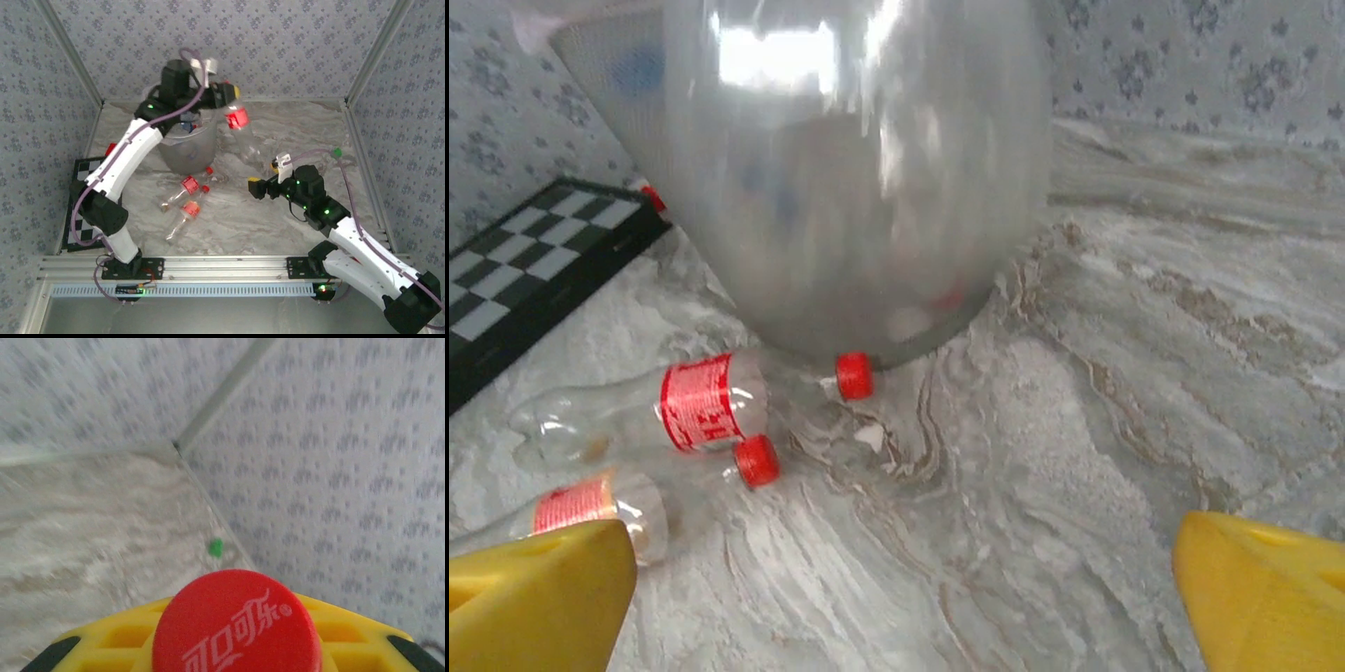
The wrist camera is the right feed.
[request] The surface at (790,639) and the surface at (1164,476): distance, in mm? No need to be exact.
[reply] ~219 mm.
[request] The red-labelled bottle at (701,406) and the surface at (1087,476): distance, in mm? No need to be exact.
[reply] ~231 mm.
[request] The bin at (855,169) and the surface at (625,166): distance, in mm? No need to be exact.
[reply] ~612 mm.
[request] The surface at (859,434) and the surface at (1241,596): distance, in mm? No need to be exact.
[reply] ~294 mm.
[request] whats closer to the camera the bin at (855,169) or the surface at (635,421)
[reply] The bin at (855,169).
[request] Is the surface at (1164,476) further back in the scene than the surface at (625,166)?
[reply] No.
